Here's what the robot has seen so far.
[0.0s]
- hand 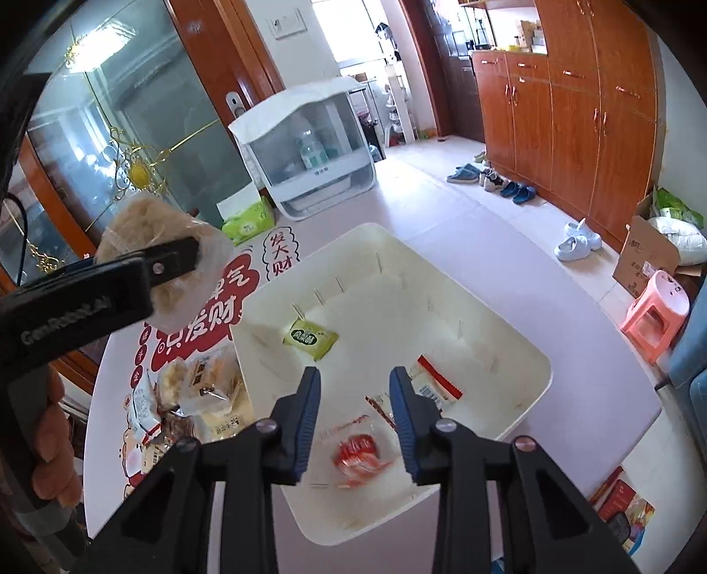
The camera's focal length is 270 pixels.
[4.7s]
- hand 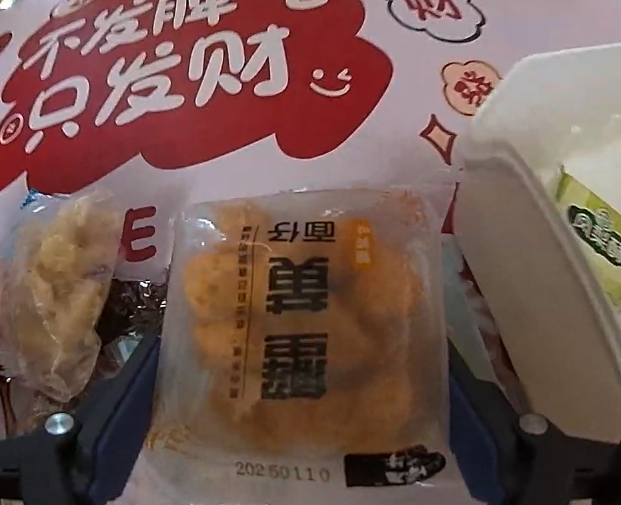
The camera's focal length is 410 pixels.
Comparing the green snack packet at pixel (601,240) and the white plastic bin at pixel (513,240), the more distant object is the green snack packet.
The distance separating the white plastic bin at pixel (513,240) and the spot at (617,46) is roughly one hundred two millimetres.
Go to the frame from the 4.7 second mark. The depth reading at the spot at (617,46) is one hundred nineteen millimetres.
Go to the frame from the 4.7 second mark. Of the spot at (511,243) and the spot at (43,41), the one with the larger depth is the spot at (43,41).
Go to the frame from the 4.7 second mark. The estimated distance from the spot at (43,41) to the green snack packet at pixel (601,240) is four hundred seventy-two millimetres.
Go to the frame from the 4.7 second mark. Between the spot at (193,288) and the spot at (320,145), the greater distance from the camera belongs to the spot at (320,145).
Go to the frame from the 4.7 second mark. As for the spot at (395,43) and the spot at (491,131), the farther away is the spot at (395,43).
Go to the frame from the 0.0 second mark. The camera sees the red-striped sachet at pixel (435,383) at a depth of two hundred seventy-three millimetres.
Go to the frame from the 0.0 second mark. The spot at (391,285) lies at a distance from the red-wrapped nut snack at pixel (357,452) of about two hundred forty-one millimetres.
